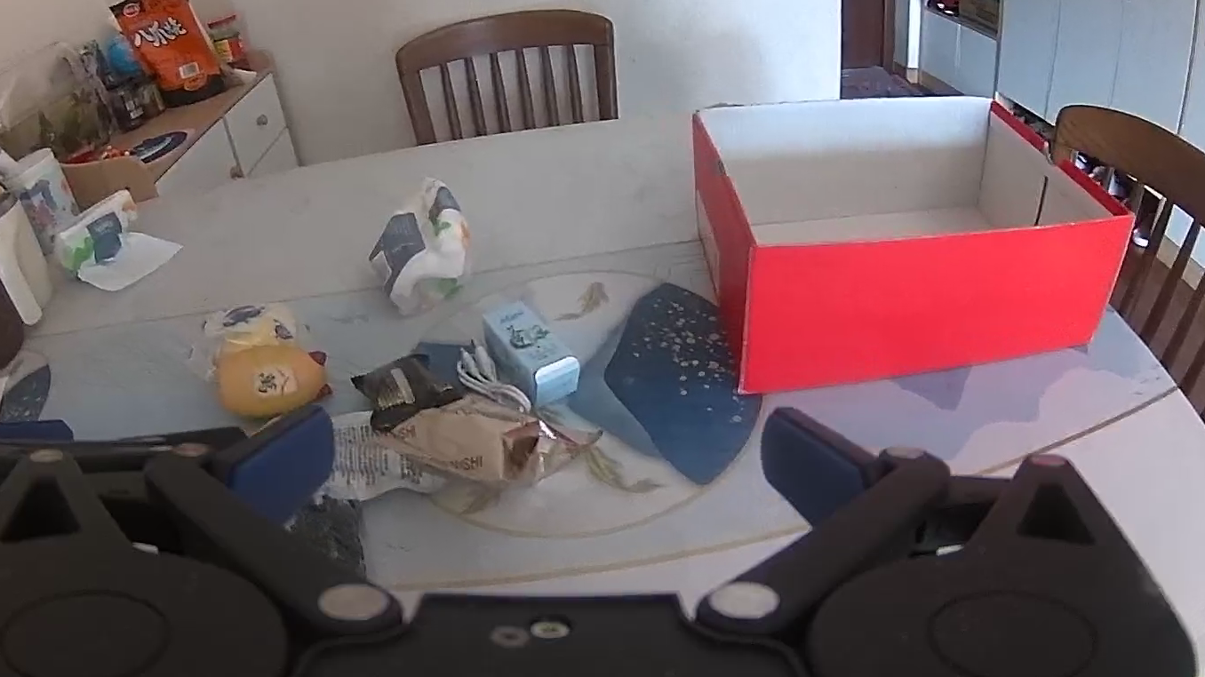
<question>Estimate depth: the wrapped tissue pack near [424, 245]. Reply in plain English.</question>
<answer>19.1 inches from the camera.</answer>
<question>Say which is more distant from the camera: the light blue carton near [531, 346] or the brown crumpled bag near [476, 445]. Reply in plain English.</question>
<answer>I'd go with the light blue carton.</answer>
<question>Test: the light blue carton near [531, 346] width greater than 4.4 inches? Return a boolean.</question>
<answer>False</answer>
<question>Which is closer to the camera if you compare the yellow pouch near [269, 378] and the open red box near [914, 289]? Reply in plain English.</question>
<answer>That's the open red box.</answer>
